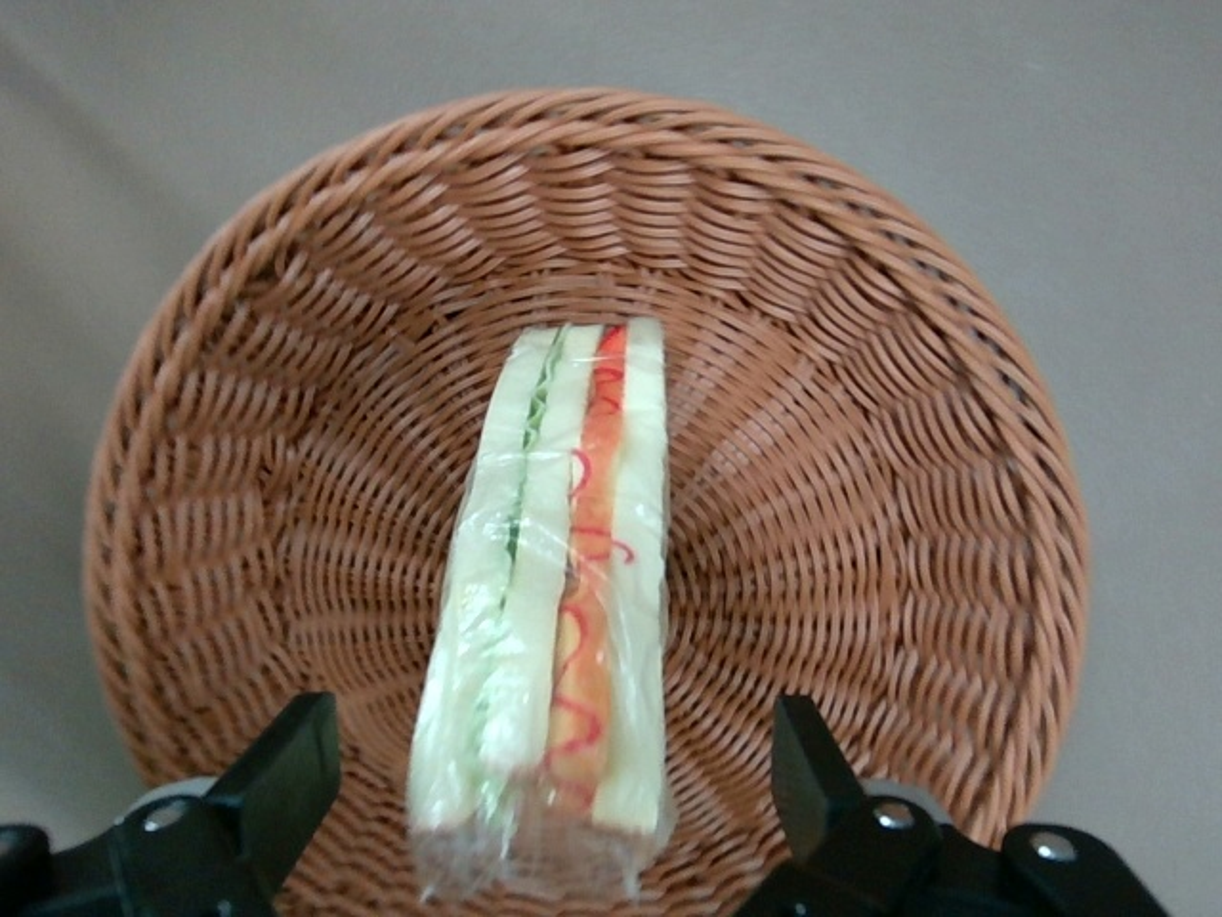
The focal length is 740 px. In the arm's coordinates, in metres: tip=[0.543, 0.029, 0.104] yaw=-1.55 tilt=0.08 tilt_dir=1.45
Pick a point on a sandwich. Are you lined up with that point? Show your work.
Sandwich: at (554, 612)
Spot straight below the gripper: (561, 705)
Offset right in the picture ≈ -0.003 m
Offset up in the picture ≈ 0.020 m
Picture right, in the arm's axes = (cos(yaw), sin(yaw)) = (cos(-1.55), sin(-1.55)) = (0.021, -1.000)
Picture up, in the arm's axes = (-sin(yaw), cos(yaw)) = (1.000, 0.021)
Move = offset right × picture right + offset up × picture up = -0.003 × (0.021, -1.000) + 0.020 × (1.000, 0.021) = (0.020, 0.003) m
Goal = tip + move = (0.543, 0.029) + (0.020, 0.003) = (0.563, 0.032) m
Length of the move = √(0.020² + 0.003²) = 0.02022 m
Lined up (within 0.02 m)? 0.02022 ≥ 0.02, so no
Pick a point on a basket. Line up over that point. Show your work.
Basket: at (230, 478)
Spot straight below the gripper: (561, 705)
Offset right in the picture ≈ -0.120 m
Offset up in the picture ≈ 0.037 m
Picture right, in the arm's axes = (cos(yaw), sin(yaw)) = (cos(-1.55), sin(-1.55)) = (0.021, -1.000)
Picture up, in the arm's axes = (-sin(yaw), cos(yaw)) = (1.000, 0.021)
Move = offset right × picture right + offset up × picture up = -0.120 × (0.021, -1.000) + 0.037 × (1.000, 0.021) = (0.034, 0.121) m
Goal = tip + move = (0.543, 0.029) + (0.034, 0.121) = (0.577, 0.150) m
Length of the move = √(0.034² + 0.121²) = 0.126 m
Lined up before the move (within 0.02 m)? 0.126 ≥ 0.02, so no
